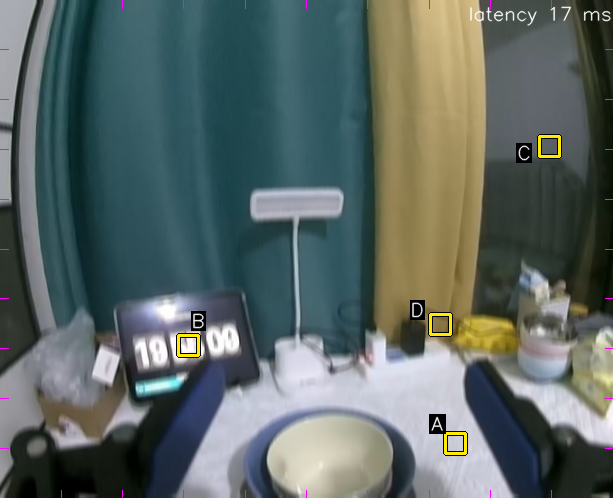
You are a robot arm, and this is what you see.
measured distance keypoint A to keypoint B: 471 mm
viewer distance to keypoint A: 403 mm
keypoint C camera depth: 1018 mm
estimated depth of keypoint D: 693 mm
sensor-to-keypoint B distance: 570 mm
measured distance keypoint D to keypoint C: 896 mm
